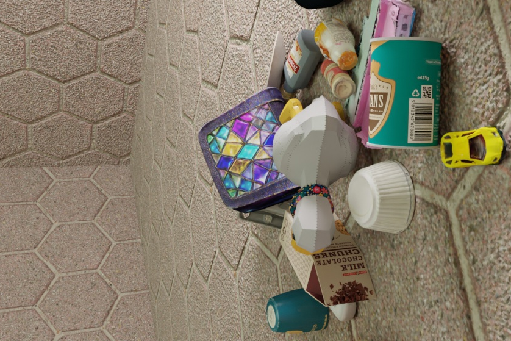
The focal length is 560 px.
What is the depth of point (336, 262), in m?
0.949
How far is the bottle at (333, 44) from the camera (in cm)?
97.4
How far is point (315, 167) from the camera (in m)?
0.838
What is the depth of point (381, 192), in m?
0.835
